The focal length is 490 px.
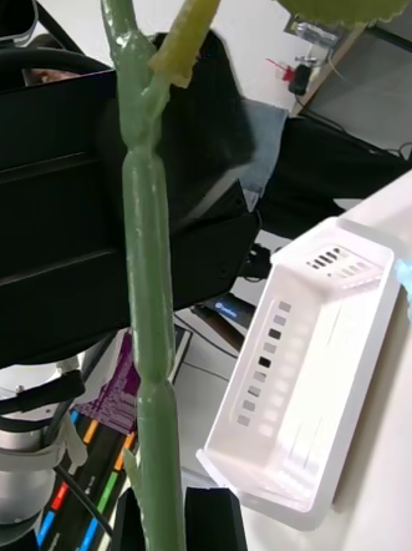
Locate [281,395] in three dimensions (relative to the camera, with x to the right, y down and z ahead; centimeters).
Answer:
(12.3, 19.5, 81.5)

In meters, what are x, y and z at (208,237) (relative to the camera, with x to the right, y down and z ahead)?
(0.001, -0.010, 0.128)

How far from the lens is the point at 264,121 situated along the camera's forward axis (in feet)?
4.511

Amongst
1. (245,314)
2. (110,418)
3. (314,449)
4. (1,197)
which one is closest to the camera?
(1,197)

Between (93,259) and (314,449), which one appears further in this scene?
(314,449)

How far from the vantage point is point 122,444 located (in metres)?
1.956

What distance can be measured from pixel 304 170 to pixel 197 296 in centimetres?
136.6

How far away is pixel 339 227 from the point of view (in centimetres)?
63.4

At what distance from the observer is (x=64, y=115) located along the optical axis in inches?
4.58

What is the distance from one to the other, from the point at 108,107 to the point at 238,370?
0.727 meters

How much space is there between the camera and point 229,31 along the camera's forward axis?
250.7cm

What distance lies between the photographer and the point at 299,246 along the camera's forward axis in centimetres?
74.8

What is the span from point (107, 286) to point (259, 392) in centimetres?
72.7

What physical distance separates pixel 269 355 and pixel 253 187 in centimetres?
71.7

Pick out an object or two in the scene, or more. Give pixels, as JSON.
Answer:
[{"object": "green stem", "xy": [154, 383]}]

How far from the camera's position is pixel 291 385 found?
0.819 m

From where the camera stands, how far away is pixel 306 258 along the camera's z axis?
77.4 cm

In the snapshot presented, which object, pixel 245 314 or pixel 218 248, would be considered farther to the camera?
pixel 245 314
